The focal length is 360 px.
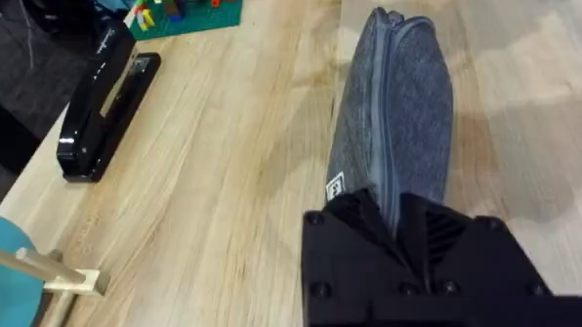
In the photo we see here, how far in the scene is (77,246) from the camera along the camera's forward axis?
11.99 inches

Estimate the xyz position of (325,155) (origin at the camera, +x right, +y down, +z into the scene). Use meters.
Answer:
(0.031, -0.007, 0.318)

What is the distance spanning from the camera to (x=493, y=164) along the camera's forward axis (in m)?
0.28

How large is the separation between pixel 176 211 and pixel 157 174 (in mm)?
50

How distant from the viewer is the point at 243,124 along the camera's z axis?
35.7 centimetres

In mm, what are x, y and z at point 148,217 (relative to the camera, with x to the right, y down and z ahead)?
(-124, 47, 310)

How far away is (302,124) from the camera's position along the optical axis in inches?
13.57

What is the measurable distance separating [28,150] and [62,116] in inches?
40.79

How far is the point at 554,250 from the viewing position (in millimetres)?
237

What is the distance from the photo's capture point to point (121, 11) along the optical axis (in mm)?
1892

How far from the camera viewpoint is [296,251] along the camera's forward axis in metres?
0.27

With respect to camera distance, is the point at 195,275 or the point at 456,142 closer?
the point at 195,275

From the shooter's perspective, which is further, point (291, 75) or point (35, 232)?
point (291, 75)

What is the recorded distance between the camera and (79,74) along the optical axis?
6.534ft

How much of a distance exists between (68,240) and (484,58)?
0.43 meters

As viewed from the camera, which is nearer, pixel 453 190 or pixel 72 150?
pixel 453 190

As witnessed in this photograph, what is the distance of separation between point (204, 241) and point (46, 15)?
2586 mm
